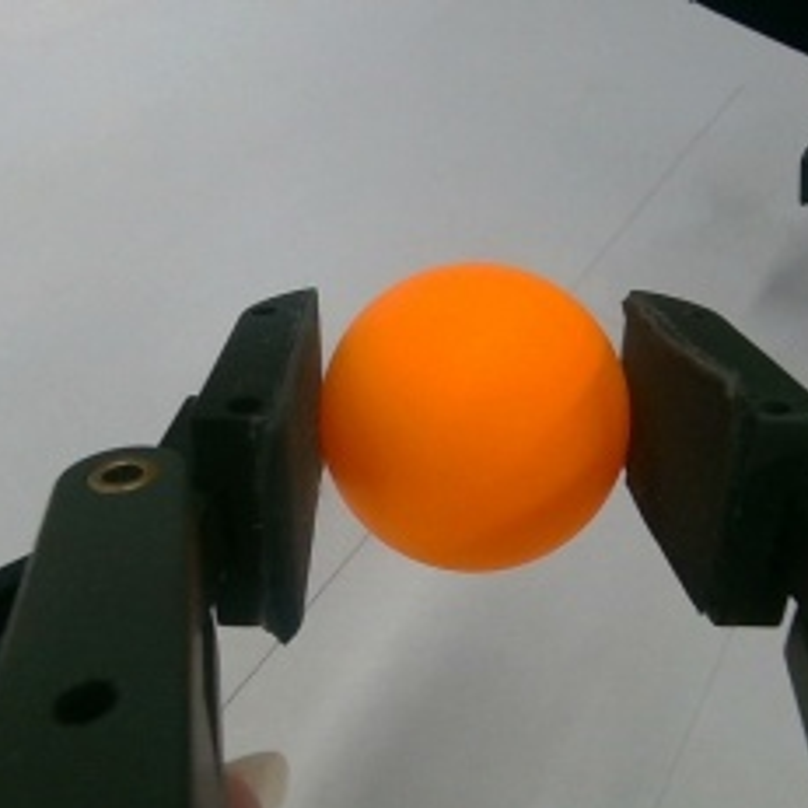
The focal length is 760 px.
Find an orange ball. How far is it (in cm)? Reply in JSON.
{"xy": [470, 393], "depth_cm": 9.0}
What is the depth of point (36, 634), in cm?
5.6
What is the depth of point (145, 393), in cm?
21.1
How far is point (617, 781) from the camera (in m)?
0.175
